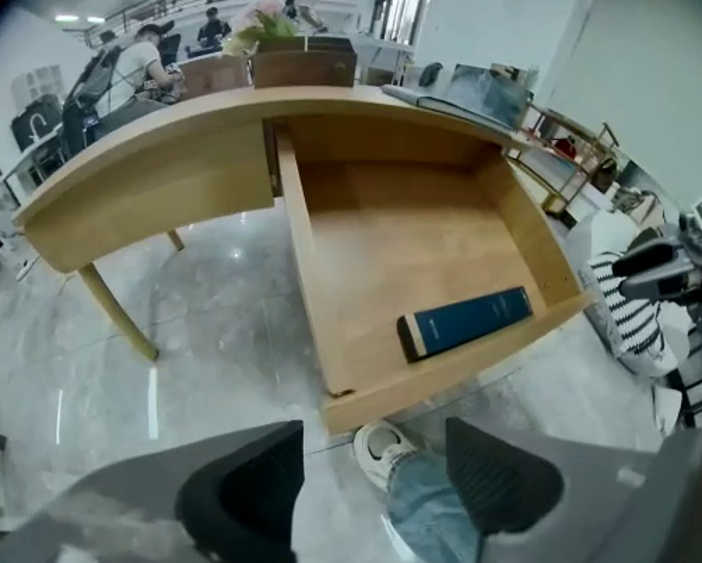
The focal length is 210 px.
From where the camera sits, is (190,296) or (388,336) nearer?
(388,336)

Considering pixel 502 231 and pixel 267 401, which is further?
pixel 267 401

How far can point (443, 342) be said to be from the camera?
0.580 ft

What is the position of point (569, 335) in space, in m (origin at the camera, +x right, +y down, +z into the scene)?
(0.807, 0.169, 0.528)

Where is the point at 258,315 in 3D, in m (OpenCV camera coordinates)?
(-0.239, 0.083, 0.519)

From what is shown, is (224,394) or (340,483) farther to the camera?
(224,394)

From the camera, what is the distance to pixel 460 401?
1.306 feet

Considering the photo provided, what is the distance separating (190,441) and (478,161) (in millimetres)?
780

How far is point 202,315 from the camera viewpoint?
0.51 meters

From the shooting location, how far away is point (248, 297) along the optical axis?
554mm

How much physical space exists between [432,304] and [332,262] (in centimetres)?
11.7

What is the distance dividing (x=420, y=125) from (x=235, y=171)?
9.64 inches

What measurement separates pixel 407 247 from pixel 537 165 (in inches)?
79.15

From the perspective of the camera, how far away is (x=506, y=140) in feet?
0.75

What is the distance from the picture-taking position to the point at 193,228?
0.74 metres

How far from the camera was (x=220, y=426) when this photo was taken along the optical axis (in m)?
0.34

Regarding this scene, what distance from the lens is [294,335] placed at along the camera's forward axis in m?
0.49
